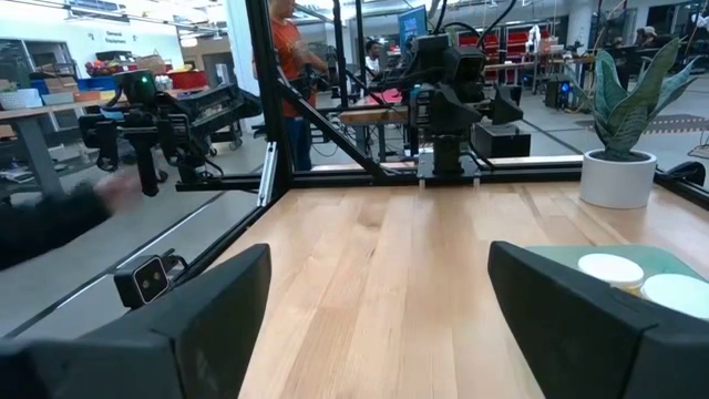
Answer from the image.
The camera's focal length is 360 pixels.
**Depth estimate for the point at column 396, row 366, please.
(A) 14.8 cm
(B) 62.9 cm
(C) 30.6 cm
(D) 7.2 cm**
(C)

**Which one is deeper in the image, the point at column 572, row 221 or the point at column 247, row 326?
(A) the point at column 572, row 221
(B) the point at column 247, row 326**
(A)

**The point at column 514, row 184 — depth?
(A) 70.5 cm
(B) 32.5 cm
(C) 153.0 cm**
(A)

